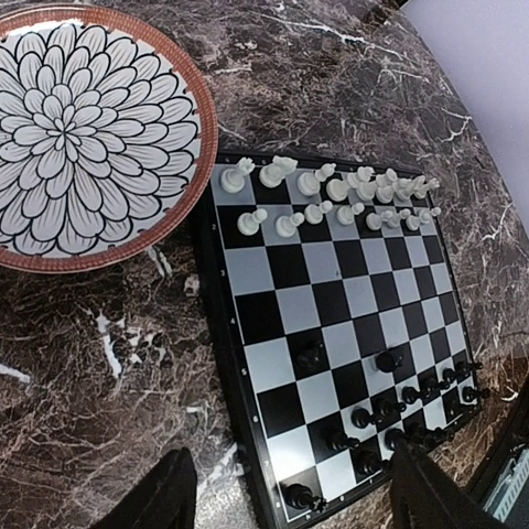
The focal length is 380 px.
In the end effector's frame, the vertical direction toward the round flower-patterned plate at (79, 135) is up.
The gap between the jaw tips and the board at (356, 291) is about 0.219m.
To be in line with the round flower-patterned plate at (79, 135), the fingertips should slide 0.141m left.
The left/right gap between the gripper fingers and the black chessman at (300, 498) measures 0.007m right.
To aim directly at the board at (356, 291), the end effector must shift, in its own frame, down.
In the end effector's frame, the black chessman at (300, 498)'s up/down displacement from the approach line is 0.144m down.
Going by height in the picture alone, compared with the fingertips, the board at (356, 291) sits higher.
